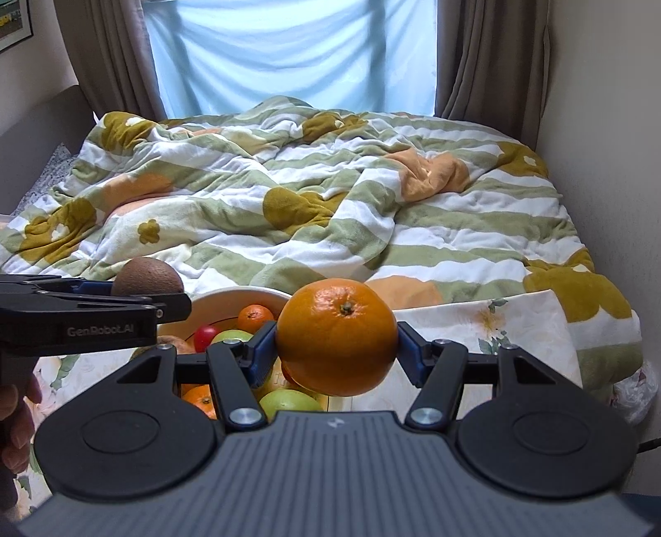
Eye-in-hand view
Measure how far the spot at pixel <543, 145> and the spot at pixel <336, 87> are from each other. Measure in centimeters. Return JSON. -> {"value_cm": 89.0}
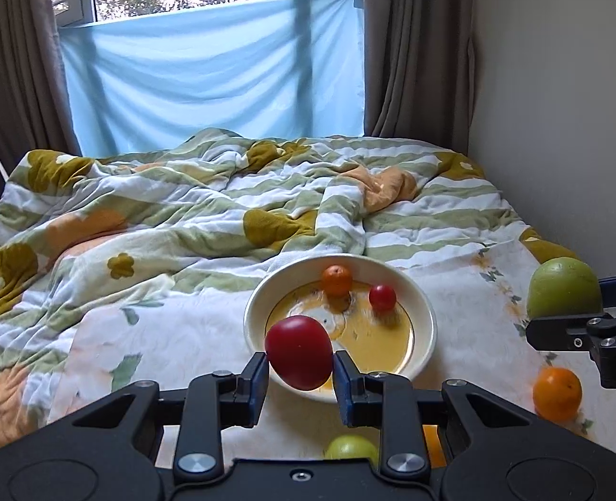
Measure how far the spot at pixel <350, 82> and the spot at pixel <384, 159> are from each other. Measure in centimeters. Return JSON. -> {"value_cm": 52.2}
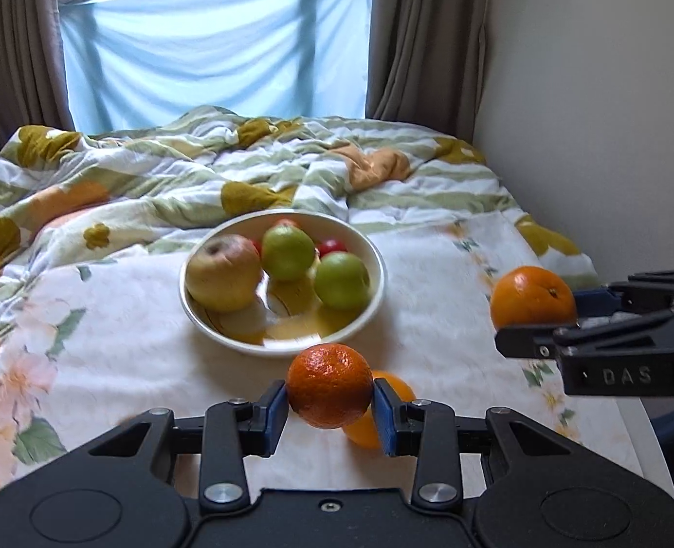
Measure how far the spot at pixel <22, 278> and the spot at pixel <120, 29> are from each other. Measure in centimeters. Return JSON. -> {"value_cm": 109.0}
